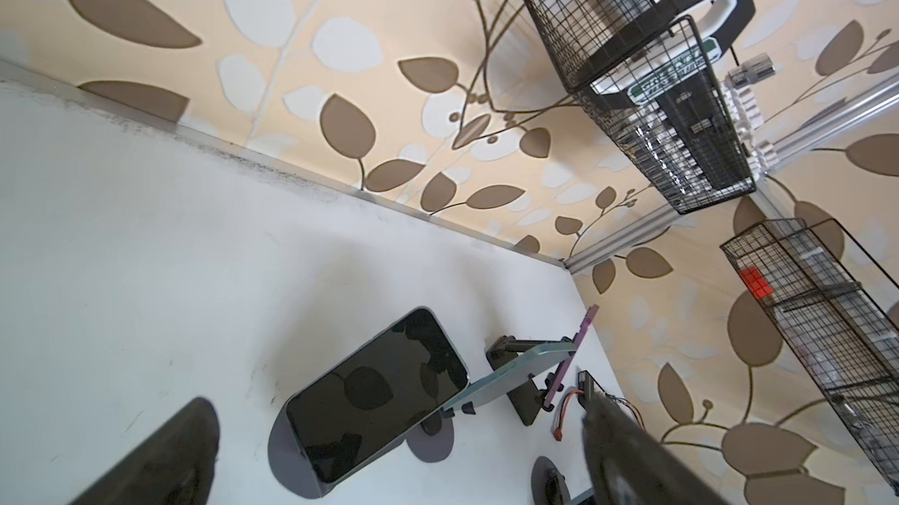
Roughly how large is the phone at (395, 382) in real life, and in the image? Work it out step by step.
True span ≈ 14.5 cm
Opposite edges: (303, 450), (450, 342)
Span in pixels = √((450 - 303)² + (450 - 342)²) = 182 px
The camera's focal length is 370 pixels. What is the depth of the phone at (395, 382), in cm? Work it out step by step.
Depth = focal length · true span / span in pixels = 370 · 14.5 / 182 = 29.5 cm
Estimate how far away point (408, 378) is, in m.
0.300
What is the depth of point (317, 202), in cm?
52.3
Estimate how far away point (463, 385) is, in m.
0.295
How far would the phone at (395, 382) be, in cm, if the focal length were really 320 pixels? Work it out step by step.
Depth = focal length · true span / span in pixels = 320 · 14.5 / 182 = 25.5 cm
